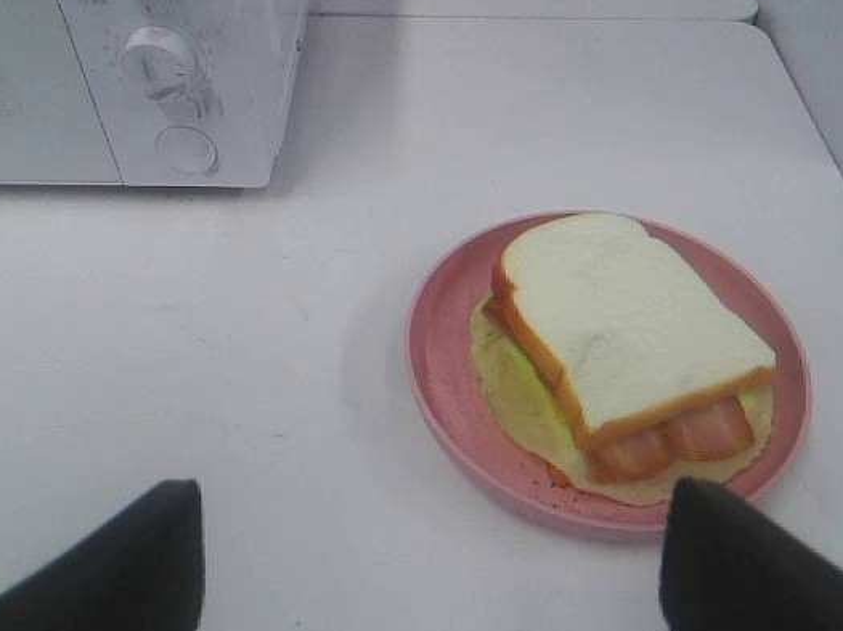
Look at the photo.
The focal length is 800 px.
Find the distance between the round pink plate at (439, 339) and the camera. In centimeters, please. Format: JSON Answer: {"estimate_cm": 44.6}
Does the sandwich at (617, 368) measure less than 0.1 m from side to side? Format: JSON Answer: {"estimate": false}
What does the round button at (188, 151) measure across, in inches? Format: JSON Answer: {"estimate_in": 1.4}
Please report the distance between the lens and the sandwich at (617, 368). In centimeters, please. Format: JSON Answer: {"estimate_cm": 38.4}
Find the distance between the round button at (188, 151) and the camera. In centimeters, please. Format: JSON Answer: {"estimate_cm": 49.3}
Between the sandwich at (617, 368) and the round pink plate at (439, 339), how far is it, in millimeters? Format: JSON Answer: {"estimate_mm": 106}
